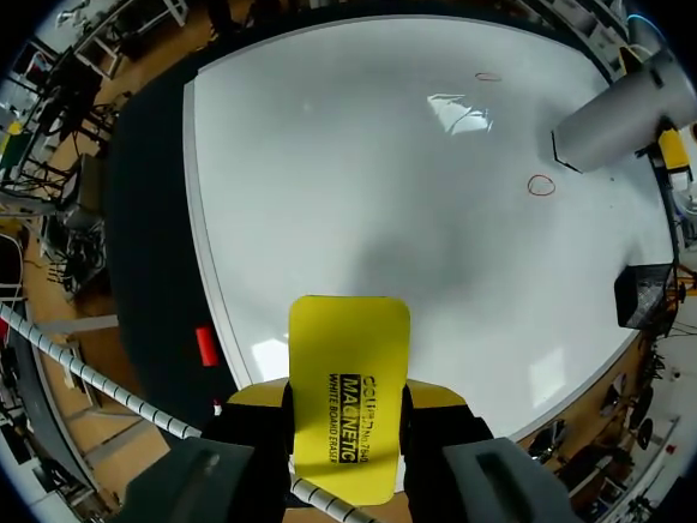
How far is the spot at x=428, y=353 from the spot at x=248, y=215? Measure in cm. 20.2
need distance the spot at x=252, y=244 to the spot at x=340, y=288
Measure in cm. 8.7
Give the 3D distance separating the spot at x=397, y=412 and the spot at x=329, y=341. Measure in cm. 4.1
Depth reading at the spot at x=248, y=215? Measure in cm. 21.6
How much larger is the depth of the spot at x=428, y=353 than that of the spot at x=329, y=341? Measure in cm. 11.0
